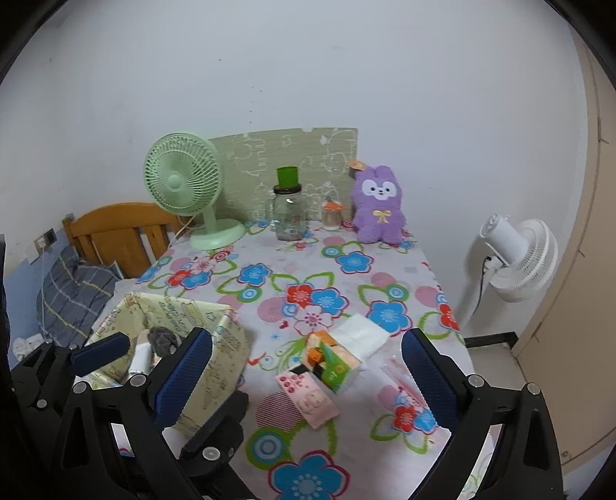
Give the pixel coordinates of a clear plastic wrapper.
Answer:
[400,378]

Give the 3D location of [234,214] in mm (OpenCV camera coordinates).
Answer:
(-238, -165, 756)

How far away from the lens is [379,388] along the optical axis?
0.271 meters

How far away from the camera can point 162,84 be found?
1.655 ft

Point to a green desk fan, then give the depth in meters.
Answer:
(184, 189), 0.478 meters

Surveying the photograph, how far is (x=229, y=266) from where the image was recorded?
539 mm

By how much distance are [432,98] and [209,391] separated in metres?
0.812

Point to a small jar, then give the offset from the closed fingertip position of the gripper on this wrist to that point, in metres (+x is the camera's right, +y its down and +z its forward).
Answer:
(332,215), offset (0.070, -0.169, 0.509)

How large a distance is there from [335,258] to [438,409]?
0.482m

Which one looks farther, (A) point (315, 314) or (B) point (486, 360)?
(B) point (486, 360)

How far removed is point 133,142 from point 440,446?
1.126 m

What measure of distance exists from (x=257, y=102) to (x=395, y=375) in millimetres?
719

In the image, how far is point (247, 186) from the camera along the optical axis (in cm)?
70.0

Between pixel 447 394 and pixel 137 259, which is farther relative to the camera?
pixel 137 259

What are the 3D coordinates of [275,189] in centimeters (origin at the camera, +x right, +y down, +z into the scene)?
(-7.5, -18.3, 56.0)

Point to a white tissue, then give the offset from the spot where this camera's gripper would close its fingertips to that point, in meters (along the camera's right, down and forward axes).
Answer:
(357, 332), offset (0.073, 0.063, 0.197)

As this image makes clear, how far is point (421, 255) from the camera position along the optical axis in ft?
1.763

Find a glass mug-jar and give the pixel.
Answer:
(288, 215)

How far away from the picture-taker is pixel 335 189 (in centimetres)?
68.1

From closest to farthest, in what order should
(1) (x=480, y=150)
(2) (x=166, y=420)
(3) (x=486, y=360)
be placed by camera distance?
(2) (x=166, y=420) < (1) (x=480, y=150) < (3) (x=486, y=360)

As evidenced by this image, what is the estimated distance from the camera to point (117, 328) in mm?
266

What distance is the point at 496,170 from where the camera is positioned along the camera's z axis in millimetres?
553

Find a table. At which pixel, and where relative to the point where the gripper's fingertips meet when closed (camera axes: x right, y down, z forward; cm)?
(269, 246), offset (-9.6, -8.1, 47.9)
